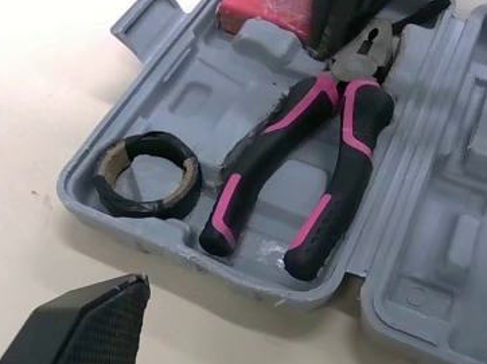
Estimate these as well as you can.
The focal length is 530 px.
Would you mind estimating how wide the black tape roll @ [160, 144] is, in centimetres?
4.5
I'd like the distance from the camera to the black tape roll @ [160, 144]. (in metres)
0.232
